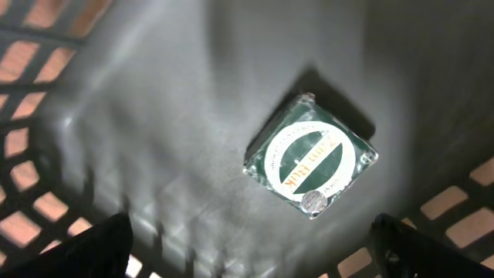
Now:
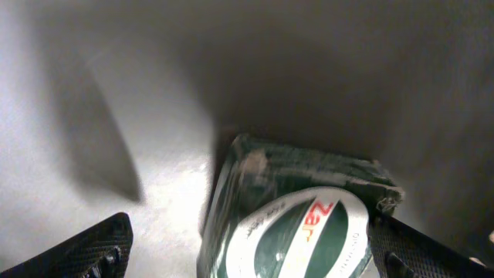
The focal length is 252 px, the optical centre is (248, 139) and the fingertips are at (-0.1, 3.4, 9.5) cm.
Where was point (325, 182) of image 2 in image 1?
[338, 125]
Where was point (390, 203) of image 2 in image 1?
[369, 159]
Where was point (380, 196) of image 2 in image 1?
[364, 150]
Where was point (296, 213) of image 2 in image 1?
[316, 136]
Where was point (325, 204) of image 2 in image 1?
[333, 140]
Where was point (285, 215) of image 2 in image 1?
[311, 133]
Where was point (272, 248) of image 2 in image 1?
[296, 152]
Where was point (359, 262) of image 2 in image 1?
[337, 191]
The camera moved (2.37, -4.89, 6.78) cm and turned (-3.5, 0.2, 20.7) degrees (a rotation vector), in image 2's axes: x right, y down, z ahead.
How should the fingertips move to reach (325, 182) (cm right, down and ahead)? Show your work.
In image 1: (338, 125)
Lens distortion: small
Corrected for the turn = (338, 125) rotated by (3.5, -0.2, -20.7) degrees = (324, 79)
Disparity in y = 79 − 182 = -103 px
Pixels from centre = 79 − 139 = -60 px
Depth = (focal length × move down − pixels from centre × move ahead) ÷ disparity = (252 × (-4.89) − (-60) × 6.78) ÷ (-103) = (-1232.28 − (-406.8)) ÷ (-103) = -825.48 ÷ (-103) = 8.0 cm
Right of the camera = (x − centre x) × depth ÷ focal length = (325 − 248) × 8.0 ÷ 252 = 2.4 cm
Down from the camera = (y − centre y) × depth ÷ focal length = (182 − 139) × 8.0 ÷ 252 = 1.4 cm
Offset = (right, down, depth) − fingertips = (2.4, 1.4, 8.0) − (-0.1, 3.4, 9.5) = (2.5, -2.0, -1.5) cm
Would closing now pinch that exact spot? no
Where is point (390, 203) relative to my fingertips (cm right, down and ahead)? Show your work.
In image 1: (369, 159)
Lens distortion: small
Corrected for the turn = (369, 159) rotated by (3.5, -0.2, -20.7) degrees = (365, 100)
Disparity in y = 100 − 203 = -103 px
Pixels from centre = 100 − 139 = -39 px
Depth = (focal length × move down − pixels from centre × move ahead) ÷ disparity = (252 × (-4.89) − (-39) × 6.78) ÷ (-103) = (-1232.28 − (-264.42)) ÷ (-103) = -967.86 ÷ (-103) = 9.4 cm
Right of the camera = (x − centre x) × depth ÷ focal length = (390 − 248) × 9.4 ÷ 252 = 5.3 cm
Down from the camera = (y − centre y) × depth ÷ focal length = (203 − 139) × 9.4 ÷ 252 = 2.4 cm
Offset = (right, down, depth) − fingertips = (5.3, 2.4, 9.4) − (-0.1, 3.4, 9.5) = (5.4, -1.0, -0.1) cm
Would closing now pinch that exact spot? no
